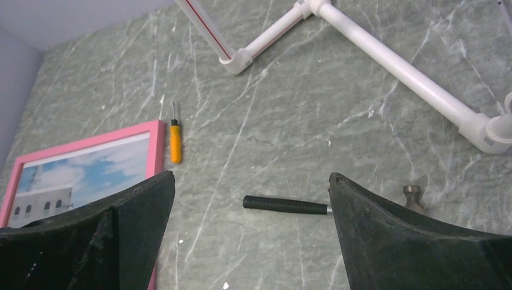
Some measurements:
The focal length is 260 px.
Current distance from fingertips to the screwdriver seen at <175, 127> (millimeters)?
About 393 millimeters.
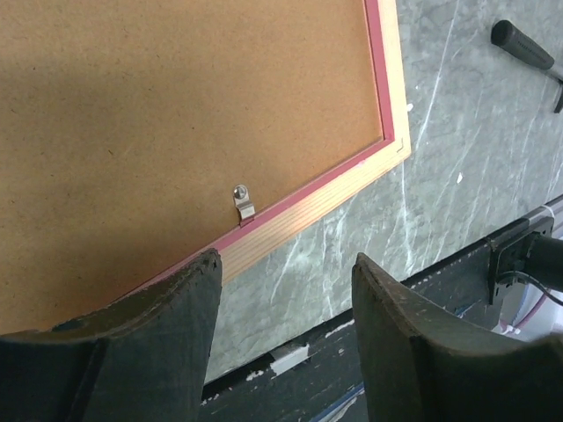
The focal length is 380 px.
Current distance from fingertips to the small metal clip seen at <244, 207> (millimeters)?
About 36 millimeters.
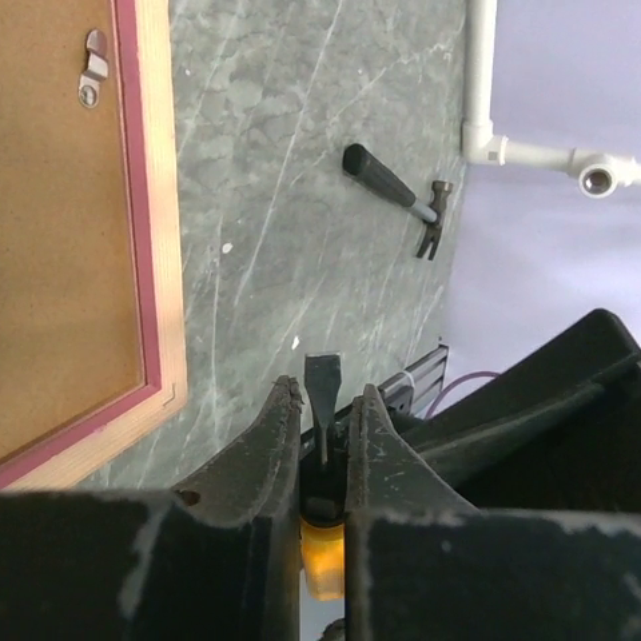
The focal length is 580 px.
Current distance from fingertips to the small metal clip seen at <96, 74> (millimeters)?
About 125 millimeters.
